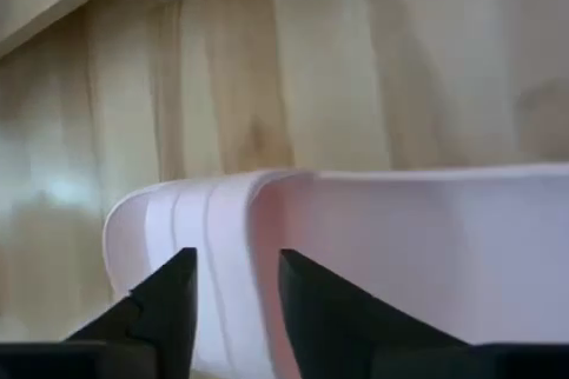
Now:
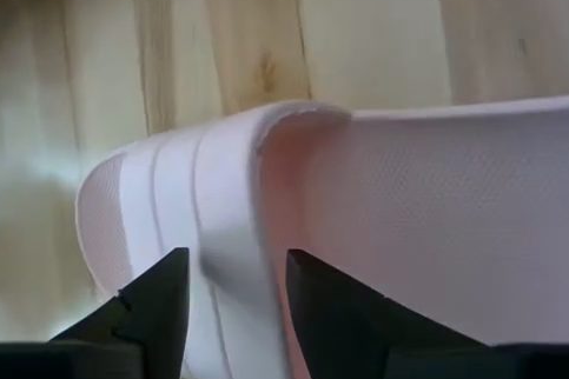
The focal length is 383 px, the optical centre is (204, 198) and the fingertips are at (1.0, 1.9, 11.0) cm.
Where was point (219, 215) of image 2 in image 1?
[224, 250]
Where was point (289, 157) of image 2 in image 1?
[274, 205]
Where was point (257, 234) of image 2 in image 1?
[252, 268]
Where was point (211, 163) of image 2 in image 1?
[219, 209]
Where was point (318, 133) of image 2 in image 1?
[296, 188]
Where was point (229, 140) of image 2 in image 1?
[231, 194]
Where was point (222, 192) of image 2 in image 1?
[227, 232]
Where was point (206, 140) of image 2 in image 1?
[216, 192]
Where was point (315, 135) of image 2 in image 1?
[293, 190]
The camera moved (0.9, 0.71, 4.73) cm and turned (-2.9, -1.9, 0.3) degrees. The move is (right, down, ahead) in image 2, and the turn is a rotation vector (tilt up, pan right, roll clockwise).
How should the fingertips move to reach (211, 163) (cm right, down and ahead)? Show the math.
Match in image 1: (219, 209)
Lens distortion: small
Without the rotation = (219, 209) rotated by (2.9, 1.9, -0.3) degrees = (232, 189)
Disparity in y = 189 - 163 = 26 px
Pixels from centre = 189 - 198 = -9 px
Depth = (focal length * move down - pixels from centre * move ahead) / disparity = (383 * 0.71 - (-9) * 4.73) / 26 = (271.93 - (-42.57)) / 26 = 314.5 / 26 = 12.1 cm
Right of the camera = (x - centre x) * depth / focal length = (211 - 204) * 12.1 / 383 = 0.2 cm
Down from the camera = (y - centre y) * depth / focal length = (163 - 198) * 12.1 / 383 = -1.1 cm
From the fingertips = (right, down, depth) - fingertips = (0.2, -1.1, 12.1) - (1.0, 1.9, 11.0) = (-0.8, -3.0, 1.1) cm
Would closing now pinch that exact spot? no
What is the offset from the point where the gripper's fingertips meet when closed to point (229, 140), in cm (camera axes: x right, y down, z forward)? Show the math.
Match in image 1: (231, 194)
Lens distortion: small
Without the rotation = (231, 194) rotated by (2.9, 1.9, -0.3) degrees = (244, 174)
Disparity in y = 174 - 140 = 34 px
Pixels from centre = 174 - 198 = -24 px
Depth = (focal length * move down - pixels from centre * move ahead) / disparity = (383 * 0.71 - (-24) * 4.73) / 34 = (271.93 - (-113.52)) / 34 = 385.45 / 34 = 11.3 cm
Right of the camera = (x - centre x) * depth / focal length = (229 - 204) * 11.3 / 383 = 0.7 cm
Down from the camera = (y - centre y) * depth / focal length = (140 - 198) * 11.3 / 383 = -1.7 cm
From the fingertips = (right, down, depth) - fingertips = (0.7, -1.7, 11.3) - (1.0, 1.9, 11.0) = (-0.3, -3.6, 0.3) cm
Would closing now pinch that exact spot? no
